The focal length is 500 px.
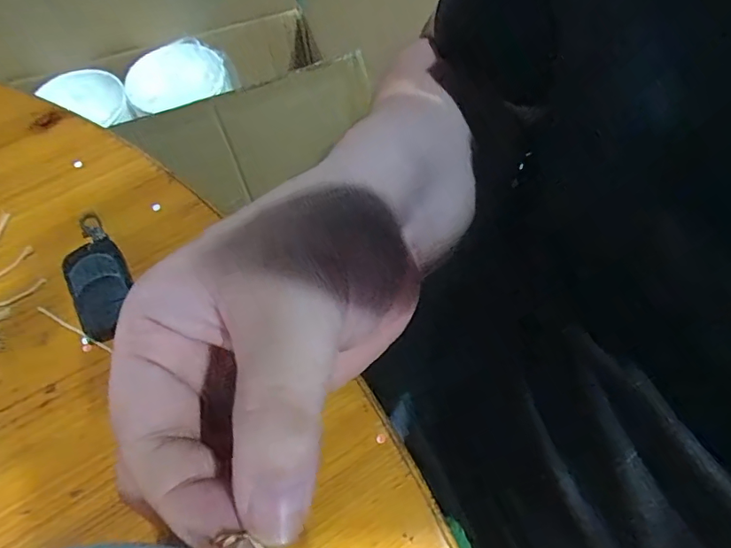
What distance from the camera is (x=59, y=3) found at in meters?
0.779

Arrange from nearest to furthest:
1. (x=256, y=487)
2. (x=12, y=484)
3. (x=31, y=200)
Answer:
(x=256, y=487) < (x=12, y=484) < (x=31, y=200)

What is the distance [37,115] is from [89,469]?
268 millimetres

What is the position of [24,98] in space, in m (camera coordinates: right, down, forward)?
(-0.257, -0.132, 0.381)

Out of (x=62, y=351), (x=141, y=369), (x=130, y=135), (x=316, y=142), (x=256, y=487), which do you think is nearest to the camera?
(x=256, y=487)

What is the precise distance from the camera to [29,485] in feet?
0.859

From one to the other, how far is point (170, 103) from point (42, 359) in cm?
66.6

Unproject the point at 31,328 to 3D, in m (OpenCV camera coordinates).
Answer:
(-0.204, 0.034, 0.305)

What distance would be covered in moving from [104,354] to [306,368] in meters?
0.220

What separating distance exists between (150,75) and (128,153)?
21.67 inches

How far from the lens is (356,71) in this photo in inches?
21.09

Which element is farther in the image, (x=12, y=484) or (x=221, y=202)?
(x=221, y=202)

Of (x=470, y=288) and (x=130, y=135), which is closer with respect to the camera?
(x=470, y=288)

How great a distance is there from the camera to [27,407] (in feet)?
0.924

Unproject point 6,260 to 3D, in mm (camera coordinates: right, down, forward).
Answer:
(-234, -8, 326)

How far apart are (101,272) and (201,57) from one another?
68.5 cm

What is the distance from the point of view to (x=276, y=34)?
946 mm

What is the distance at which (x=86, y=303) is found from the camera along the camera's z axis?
0.984 feet

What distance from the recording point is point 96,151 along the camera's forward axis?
1.196 feet

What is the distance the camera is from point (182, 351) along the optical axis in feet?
0.500

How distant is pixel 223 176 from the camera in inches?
22.51

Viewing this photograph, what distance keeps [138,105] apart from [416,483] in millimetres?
792
